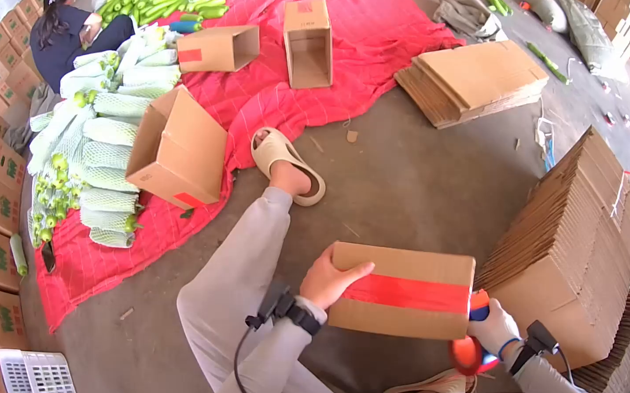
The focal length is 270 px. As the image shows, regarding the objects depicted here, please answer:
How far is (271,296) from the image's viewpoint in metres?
0.375

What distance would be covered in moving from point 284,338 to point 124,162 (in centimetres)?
69.4

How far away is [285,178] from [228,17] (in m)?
1.182

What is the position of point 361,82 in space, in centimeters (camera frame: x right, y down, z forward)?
(16.7, -42.2, 92.5)

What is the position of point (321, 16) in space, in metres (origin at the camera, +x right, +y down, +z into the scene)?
(0.016, -0.592, 0.740)

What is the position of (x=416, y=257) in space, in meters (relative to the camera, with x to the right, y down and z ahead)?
(0.171, 0.102, 0.426)

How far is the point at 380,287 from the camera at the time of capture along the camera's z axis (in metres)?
0.426

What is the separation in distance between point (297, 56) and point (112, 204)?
0.878 m

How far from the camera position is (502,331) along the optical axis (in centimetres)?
33.2

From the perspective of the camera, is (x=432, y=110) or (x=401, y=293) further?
(x=432, y=110)

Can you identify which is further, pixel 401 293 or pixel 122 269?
pixel 122 269

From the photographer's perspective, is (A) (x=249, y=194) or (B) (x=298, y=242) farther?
(A) (x=249, y=194)

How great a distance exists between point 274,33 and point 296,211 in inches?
35.31

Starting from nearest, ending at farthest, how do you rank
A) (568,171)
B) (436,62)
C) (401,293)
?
(401,293)
(568,171)
(436,62)

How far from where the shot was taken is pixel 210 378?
0.357m

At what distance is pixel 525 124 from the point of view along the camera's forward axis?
0.865 meters

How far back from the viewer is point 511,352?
0.968ft

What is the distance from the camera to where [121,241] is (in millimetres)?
686

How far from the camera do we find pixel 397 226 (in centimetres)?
72.4

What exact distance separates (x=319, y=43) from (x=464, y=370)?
119.2cm

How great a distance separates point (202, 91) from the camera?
97.9 cm

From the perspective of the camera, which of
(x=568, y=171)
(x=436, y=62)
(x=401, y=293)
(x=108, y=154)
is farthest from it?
(x=436, y=62)

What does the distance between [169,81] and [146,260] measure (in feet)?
2.119
